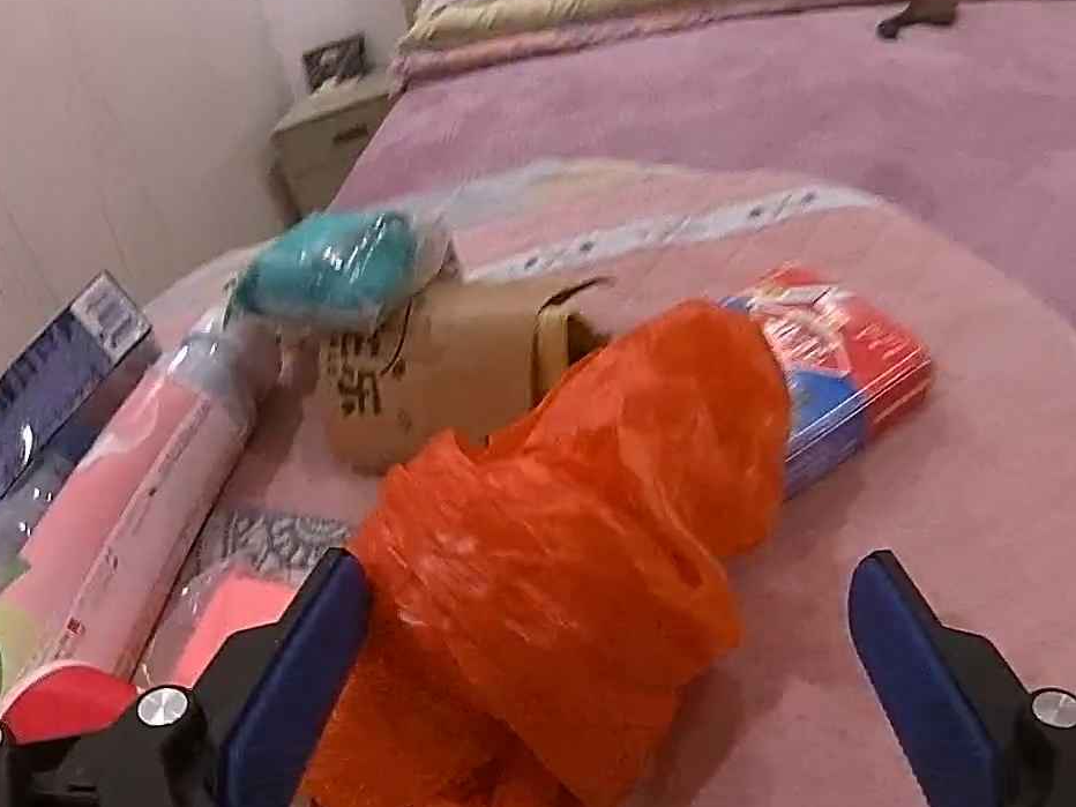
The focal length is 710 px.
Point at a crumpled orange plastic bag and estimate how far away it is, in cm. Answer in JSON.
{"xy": [573, 554], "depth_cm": 9.9}
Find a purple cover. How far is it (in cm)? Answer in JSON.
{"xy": [1021, 118], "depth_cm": 75.2}
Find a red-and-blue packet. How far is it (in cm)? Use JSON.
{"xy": [835, 372], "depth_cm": 17.6}
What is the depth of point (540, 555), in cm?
9.9
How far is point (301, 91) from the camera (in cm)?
207.7
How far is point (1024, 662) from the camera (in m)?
0.127
